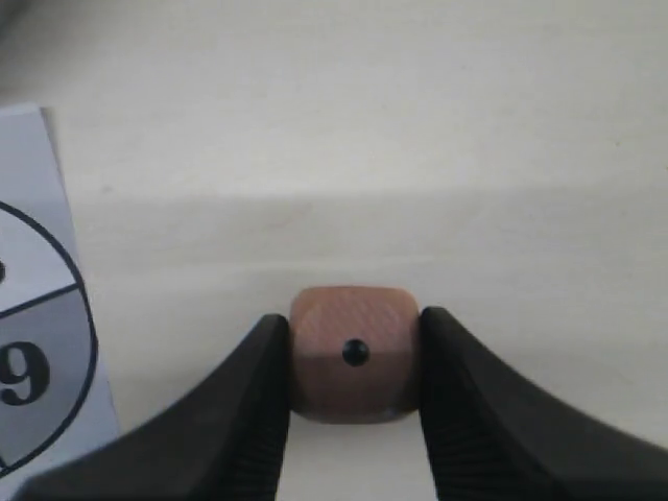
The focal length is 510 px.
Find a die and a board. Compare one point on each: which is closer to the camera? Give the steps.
Die: at (355, 332), depth: about 11.0 cm
Board: at (37, 344), depth: about 18.3 cm
Depths: 11.0 < 18.3
Closer to the camera: die
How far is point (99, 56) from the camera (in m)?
0.184
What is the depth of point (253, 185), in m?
0.190
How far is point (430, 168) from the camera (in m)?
0.198
